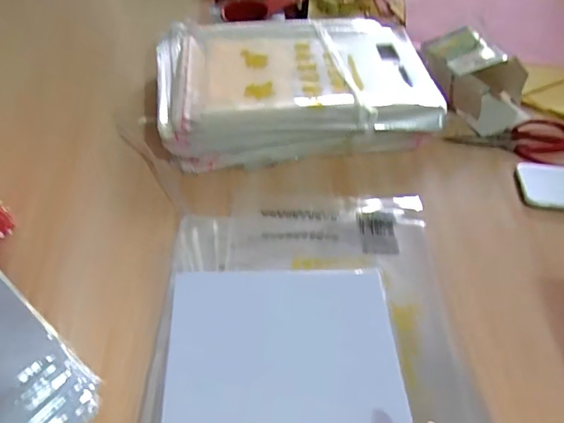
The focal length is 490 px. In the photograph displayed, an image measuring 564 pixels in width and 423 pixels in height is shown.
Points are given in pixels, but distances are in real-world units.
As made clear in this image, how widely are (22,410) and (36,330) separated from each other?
1.90 inches

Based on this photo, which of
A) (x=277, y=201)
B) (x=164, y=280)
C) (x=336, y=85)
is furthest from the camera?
(x=336, y=85)

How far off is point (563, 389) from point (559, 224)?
0.225m

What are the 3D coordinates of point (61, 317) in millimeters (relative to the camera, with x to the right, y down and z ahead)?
(-215, 103, 475)

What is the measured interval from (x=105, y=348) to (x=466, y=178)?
47.7 cm

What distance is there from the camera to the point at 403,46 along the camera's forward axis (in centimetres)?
74.3

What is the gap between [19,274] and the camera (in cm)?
50.0

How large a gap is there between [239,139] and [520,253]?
0.354 m

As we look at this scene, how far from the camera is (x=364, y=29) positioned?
2.516 feet

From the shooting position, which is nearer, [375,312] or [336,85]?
[375,312]

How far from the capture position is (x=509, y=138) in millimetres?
684

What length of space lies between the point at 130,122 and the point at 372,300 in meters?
0.416

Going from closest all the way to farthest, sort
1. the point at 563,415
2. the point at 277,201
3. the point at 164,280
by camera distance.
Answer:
1. the point at 563,415
2. the point at 164,280
3. the point at 277,201

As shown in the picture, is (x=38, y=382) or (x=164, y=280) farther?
(x=164, y=280)

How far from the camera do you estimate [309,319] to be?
478 mm

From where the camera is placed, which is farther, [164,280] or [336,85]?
[336,85]

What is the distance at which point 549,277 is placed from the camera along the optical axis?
52.2 centimetres

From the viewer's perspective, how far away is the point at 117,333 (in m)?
0.462

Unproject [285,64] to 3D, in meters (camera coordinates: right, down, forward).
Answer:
(0.005, -0.209, 0.690)

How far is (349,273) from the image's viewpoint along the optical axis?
52.0cm

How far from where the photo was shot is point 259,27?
2.485 ft

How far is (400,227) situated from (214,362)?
0.262 metres

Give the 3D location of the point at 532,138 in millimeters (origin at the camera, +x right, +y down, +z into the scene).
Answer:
(352, -103, 686)
